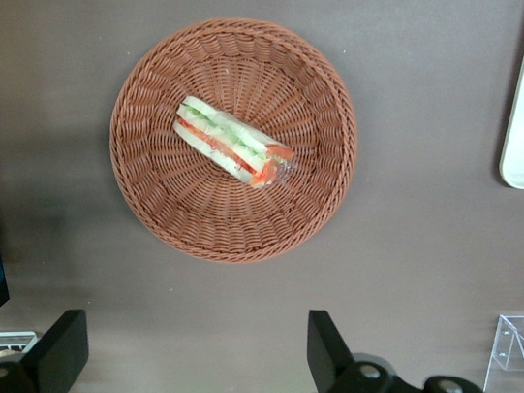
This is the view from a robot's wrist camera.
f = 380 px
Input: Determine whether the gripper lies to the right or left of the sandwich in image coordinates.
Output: left
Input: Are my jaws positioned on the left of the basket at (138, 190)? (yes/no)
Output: No
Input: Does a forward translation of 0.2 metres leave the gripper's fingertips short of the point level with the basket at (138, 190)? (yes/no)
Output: Yes
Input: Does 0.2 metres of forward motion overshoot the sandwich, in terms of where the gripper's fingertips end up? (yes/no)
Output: No
